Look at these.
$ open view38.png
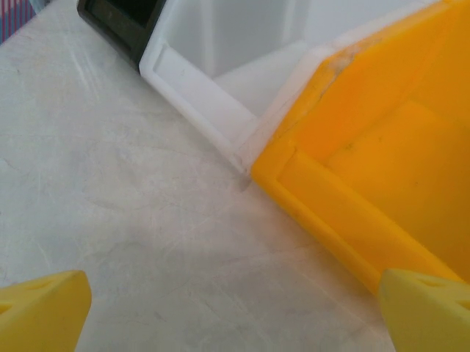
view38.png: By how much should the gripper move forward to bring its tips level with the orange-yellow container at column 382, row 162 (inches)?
Roughly 4.4 inches.
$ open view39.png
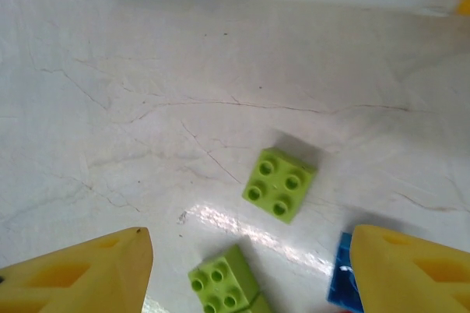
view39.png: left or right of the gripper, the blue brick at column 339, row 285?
right
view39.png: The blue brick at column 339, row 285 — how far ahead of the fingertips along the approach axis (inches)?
1.5 inches ahead.
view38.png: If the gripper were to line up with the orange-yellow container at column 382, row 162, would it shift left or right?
Right, no doubt.
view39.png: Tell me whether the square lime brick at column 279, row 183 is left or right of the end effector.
Going by the photo, right.
